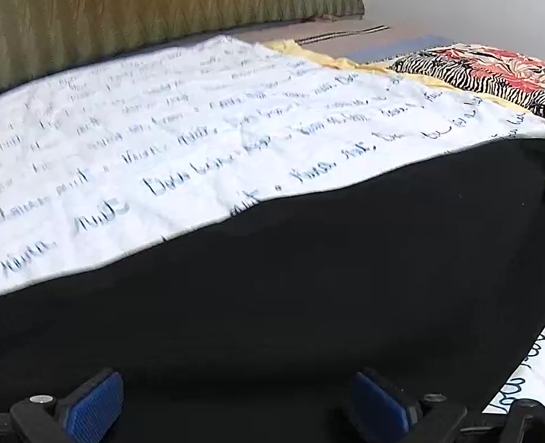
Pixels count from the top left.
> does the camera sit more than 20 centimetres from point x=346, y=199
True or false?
True
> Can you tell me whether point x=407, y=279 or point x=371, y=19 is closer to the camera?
Point x=407, y=279
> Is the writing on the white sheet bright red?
No, it's dark, bluish-grey.
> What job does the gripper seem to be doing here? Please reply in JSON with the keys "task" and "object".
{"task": "handling or folding cloth", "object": "black fabric"}
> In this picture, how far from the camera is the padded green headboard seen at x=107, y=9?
103.5 centimetres
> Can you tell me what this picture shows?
A large piece of black fabric lies spread over a white sheet covered in handwriting-style print, with a greenish padded surface and a colourful patterned cloth behind it and two blue-padded gripper fingers at the bottom.
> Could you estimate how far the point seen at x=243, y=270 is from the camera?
22.1 centimetres
